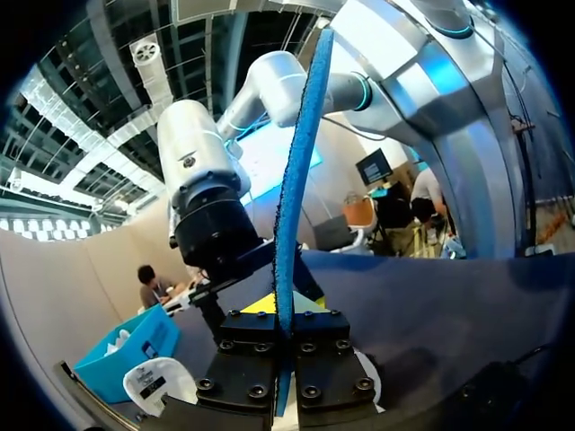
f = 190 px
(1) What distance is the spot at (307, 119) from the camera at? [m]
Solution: Approximately 0.063 m
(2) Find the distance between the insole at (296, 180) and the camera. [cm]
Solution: Approximately 6.8 cm
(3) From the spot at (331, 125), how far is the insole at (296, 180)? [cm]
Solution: Approximately 293.3 cm
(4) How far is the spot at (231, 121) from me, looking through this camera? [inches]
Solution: Approximately 18.1 in
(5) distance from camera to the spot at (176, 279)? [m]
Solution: Approximately 2.082 m
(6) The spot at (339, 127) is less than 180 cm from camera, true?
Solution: No
